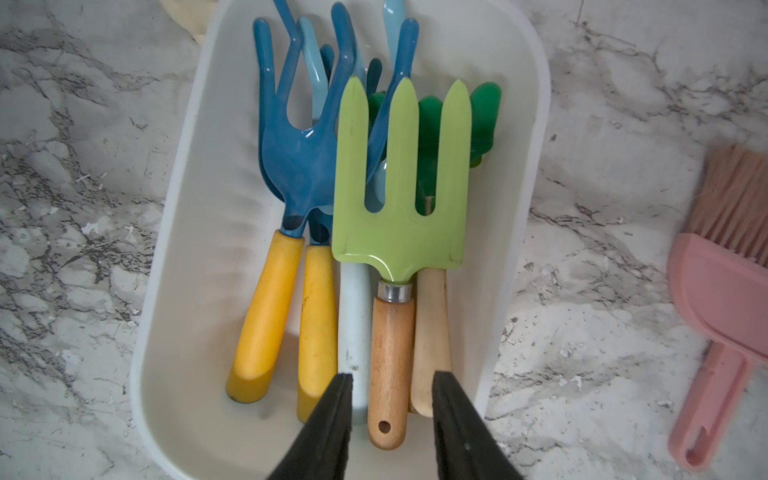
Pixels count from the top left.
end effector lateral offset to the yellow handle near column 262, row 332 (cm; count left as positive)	6.7
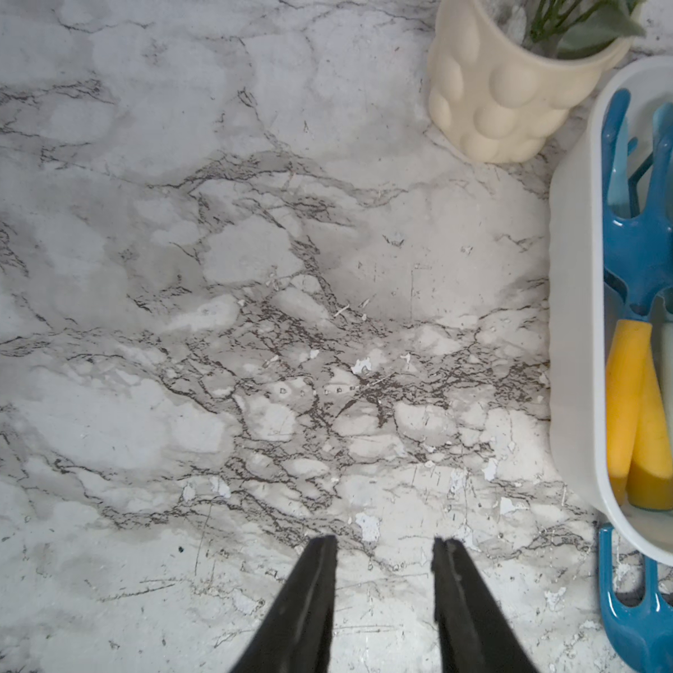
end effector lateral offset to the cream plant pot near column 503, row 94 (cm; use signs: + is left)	-6.1
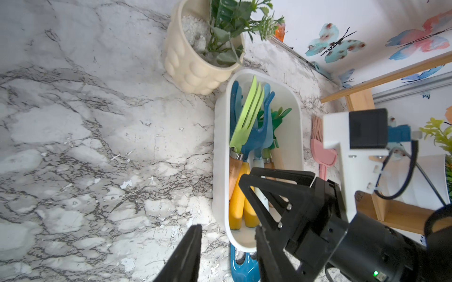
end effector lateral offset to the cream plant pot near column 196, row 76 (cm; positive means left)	4.0
